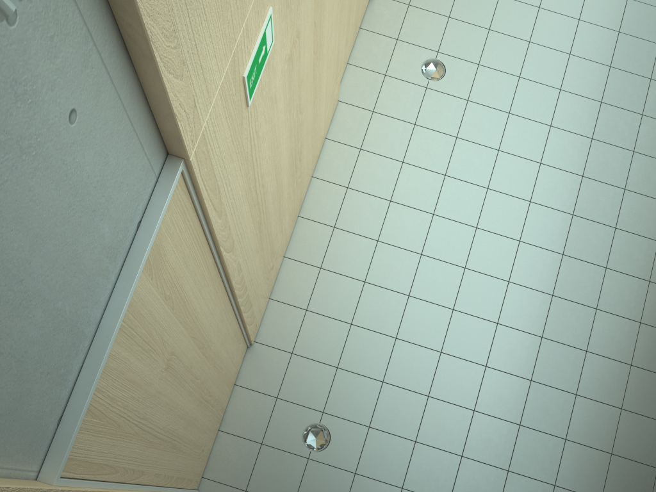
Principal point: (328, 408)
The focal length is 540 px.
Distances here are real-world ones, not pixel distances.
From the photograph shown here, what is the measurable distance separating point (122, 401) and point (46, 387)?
0.42m

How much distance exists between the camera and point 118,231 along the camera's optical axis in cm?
153

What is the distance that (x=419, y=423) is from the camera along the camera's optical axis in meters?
3.65

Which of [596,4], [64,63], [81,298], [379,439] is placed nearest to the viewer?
[64,63]

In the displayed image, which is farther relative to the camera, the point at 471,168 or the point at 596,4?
the point at 596,4

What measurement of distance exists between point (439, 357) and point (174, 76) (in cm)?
264

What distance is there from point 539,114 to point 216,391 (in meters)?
3.20

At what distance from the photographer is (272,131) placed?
250 cm

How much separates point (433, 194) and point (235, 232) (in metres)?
2.06

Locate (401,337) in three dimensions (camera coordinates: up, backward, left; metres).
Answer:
(0.49, -3.74, -0.50)

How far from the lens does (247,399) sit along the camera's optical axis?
3.63 meters

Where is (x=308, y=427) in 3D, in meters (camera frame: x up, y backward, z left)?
(-0.12, -3.61, 0.13)

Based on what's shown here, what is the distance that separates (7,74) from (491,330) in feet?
10.8

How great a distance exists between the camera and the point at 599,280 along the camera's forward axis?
3.87 m

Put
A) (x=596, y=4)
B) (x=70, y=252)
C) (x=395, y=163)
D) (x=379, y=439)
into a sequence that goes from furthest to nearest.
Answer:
(x=596, y=4)
(x=395, y=163)
(x=379, y=439)
(x=70, y=252)

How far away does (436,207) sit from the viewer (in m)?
3.91

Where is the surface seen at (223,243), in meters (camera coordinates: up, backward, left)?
(0.70, -2.30, 0.44)

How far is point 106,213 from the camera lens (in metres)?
1.44

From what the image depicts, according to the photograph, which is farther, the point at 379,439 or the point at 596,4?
the point at 596,4

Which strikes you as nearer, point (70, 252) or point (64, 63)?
point (64, 63)

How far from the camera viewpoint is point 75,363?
1523mm

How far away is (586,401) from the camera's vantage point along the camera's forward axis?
3719 mm

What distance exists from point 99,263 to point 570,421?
10.5 feet
